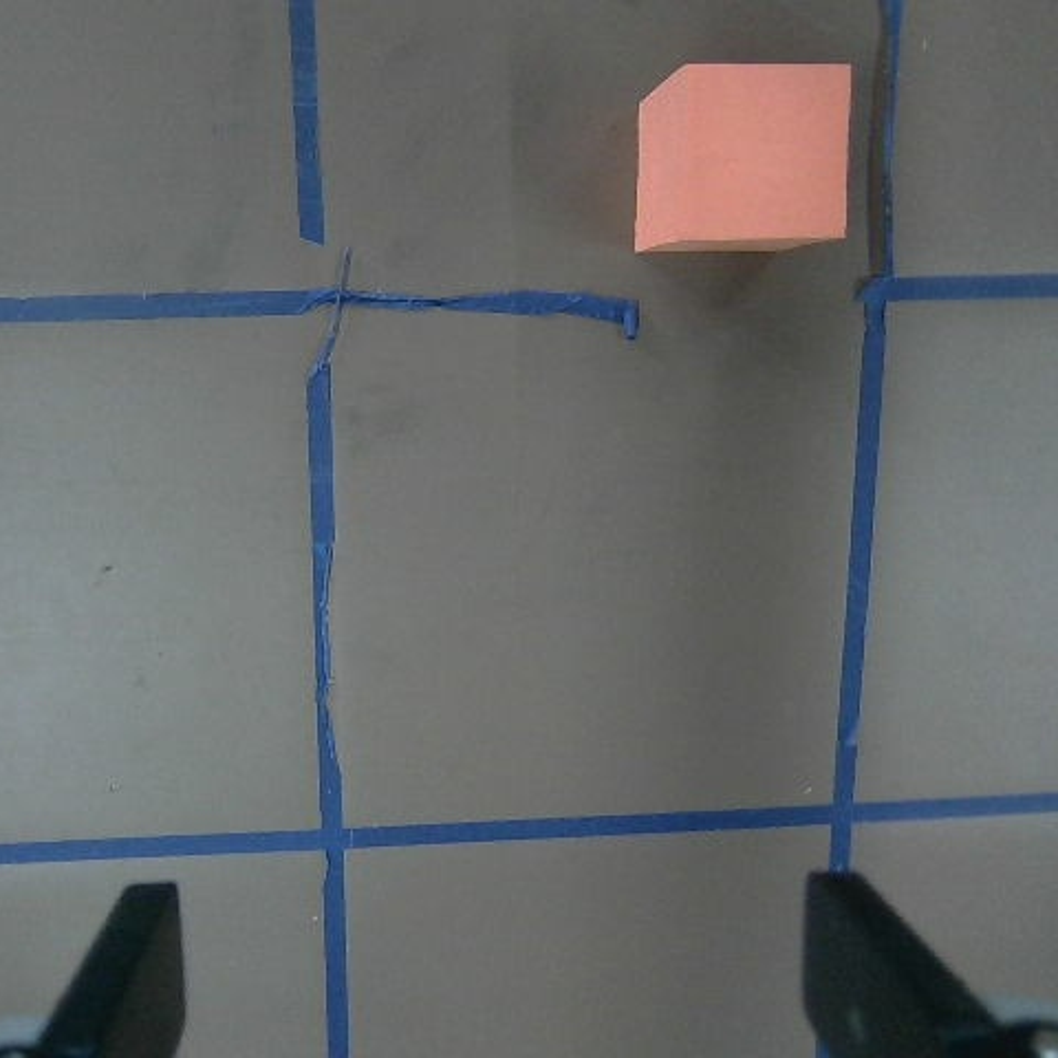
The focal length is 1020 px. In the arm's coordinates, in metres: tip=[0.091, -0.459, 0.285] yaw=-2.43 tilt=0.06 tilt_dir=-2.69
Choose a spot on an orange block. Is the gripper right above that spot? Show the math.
Orange block: pixel (741, 142)
Where the gripper would land: (404, 586)
Offset right in the image ~ 0.121 m
Offset up in the image ~ 0.168 m
Image right, in the arm's axes = (cos(yaw), sin(yaw)) = (cos(-2.43), sin(-2.43)) = (-0.757, -0.653)
Image up, in the arm's axes = (-sin(yaw), cos(yaw)) = (0.653, -0.757)
Move = offset right * image right + offset up * image up = 0.121 * (-0.757, -0.653) + 0.168 * (0.653, -0.757) = (0.018, -0.206) m
Goal = tip + move = (0.091, -0.459) + (0.018, -0.206) = (0.109, -0.665) m
Length of the move = sqrt(0.018**2 + (-0.206)**2) = 0.207 m
Lined up (within 0.02 m)? 0.207 >= 0.02, so no
